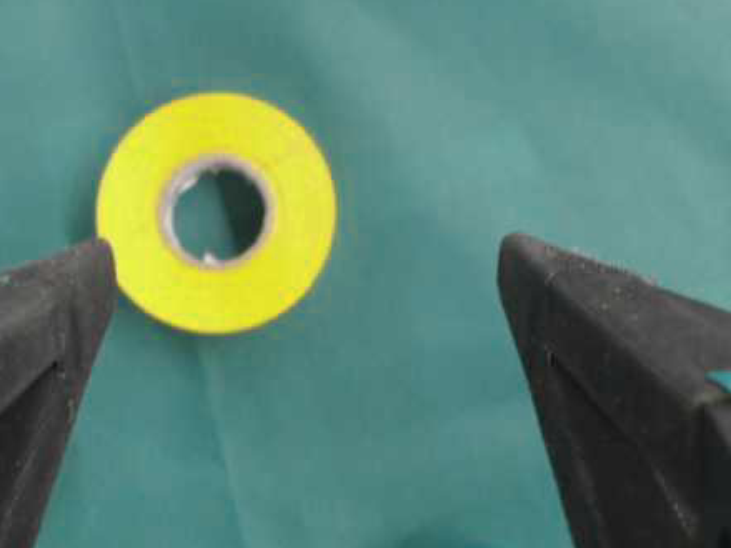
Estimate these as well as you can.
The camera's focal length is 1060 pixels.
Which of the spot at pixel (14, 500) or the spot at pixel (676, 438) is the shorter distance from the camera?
the spot at pixel (676, 438)
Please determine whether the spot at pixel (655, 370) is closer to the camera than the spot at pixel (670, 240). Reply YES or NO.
YES
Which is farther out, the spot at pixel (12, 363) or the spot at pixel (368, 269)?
the spot at pixel (368, 269)
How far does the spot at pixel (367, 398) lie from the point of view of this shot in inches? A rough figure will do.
approximately 14 inches
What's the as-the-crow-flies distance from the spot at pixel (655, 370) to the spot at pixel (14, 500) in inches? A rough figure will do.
approximately 3 inches
